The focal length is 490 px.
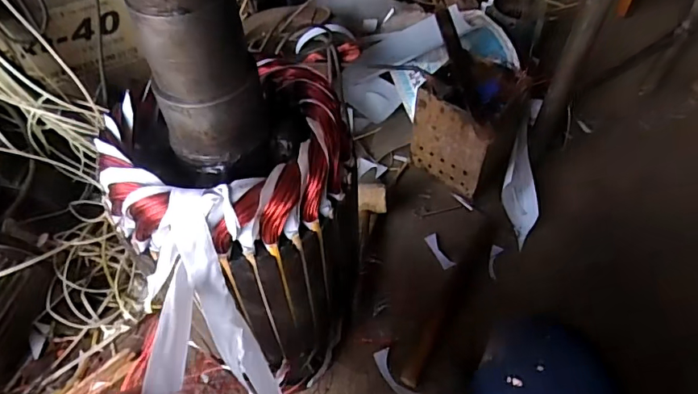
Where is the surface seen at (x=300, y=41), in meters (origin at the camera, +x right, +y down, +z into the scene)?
(-0.117, -0.372, 1.182)

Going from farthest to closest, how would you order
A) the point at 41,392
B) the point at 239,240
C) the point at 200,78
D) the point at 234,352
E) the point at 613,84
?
the point at 613,84 → the point at 41,392 → the point at 234,352 → the point at 239,240 → the point at 200,78

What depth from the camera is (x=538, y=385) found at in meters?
0.404

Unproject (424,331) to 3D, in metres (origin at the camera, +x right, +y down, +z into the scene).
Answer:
(0.143, 0.255, 0.938)

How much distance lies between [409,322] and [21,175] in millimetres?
815

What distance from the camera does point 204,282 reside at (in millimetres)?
396

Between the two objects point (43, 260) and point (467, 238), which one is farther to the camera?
point (467, 238)

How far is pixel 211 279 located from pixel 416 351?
24.02 inches

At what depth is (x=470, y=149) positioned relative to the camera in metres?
1.063

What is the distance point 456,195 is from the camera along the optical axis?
115.6 cm

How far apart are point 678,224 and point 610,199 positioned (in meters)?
0.164

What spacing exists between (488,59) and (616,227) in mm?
492

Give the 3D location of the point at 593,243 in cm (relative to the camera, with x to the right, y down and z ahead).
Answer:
(58.9, 11.2, 118.6)

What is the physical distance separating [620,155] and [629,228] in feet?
0.587

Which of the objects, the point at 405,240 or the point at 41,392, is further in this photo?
the point at 405,240

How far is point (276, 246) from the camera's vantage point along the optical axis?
1.329 ft

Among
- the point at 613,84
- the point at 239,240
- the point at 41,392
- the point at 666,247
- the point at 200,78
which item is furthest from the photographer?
the point at 613,84

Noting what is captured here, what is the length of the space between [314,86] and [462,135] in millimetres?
652

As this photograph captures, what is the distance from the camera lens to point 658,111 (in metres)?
1.338

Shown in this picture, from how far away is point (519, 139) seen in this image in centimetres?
116.7

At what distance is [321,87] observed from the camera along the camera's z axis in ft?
1.495

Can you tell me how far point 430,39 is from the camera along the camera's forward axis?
49.12 inches

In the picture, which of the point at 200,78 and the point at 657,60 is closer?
the point at 200,78
